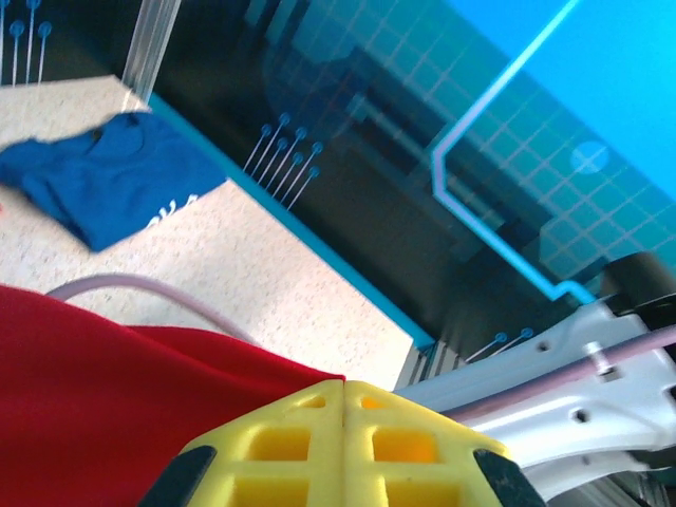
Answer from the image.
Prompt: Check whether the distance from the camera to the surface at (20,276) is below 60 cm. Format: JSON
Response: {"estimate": true}

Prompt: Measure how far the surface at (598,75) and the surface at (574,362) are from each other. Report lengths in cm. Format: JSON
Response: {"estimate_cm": 45.6}

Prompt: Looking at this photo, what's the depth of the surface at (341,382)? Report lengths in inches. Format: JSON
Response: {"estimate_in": 3.5}

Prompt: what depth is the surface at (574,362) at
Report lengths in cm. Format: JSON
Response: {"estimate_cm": 18.4}

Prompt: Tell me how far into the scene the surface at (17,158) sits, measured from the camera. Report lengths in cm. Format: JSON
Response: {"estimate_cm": 46.9}

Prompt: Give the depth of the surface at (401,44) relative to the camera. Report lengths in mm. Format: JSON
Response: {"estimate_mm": 565}

